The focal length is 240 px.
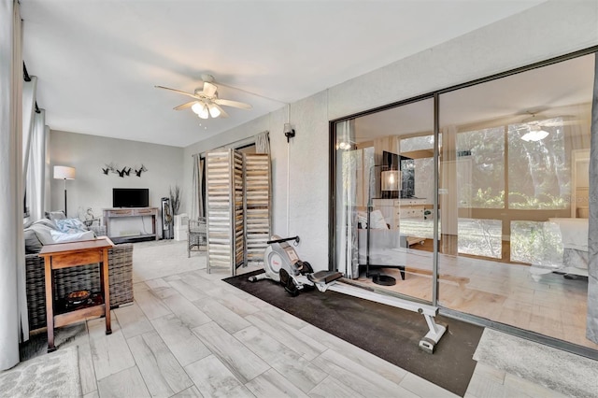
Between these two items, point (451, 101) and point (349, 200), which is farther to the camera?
point (349, 200)

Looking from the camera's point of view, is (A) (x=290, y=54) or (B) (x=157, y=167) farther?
(B) (x=157, y=167)

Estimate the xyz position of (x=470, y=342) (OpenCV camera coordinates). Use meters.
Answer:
(1.41, 1.18, 1.97)

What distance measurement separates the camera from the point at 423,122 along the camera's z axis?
2945 mm

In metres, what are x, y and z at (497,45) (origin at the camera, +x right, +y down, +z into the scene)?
(1.75, -1.35, 2.11)

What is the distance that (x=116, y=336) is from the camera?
6.75ft

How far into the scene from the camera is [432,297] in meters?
2.65

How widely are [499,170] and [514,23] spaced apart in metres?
2.54

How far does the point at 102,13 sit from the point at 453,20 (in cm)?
302

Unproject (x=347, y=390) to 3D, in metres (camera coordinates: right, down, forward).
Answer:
(0.30, 1.18, 1.48)

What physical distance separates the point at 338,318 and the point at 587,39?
9.75 ft

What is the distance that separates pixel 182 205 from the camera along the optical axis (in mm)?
7496

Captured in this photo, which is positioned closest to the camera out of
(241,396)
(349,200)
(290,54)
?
(241,396)

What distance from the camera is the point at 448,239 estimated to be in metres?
3.81

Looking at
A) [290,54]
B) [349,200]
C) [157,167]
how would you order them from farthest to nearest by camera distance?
1. [157,167]
2. [349,200]
3. [290,54]

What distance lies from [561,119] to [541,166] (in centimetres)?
65

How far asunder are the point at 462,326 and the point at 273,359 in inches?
69.0

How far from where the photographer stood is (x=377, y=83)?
2.93 metres

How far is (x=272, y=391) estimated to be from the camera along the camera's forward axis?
1467 mm

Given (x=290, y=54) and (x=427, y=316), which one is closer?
(x=427, y=316)

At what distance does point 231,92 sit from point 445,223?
376 cm

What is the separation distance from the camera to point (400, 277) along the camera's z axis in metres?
3.41

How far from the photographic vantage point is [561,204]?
3.00 m
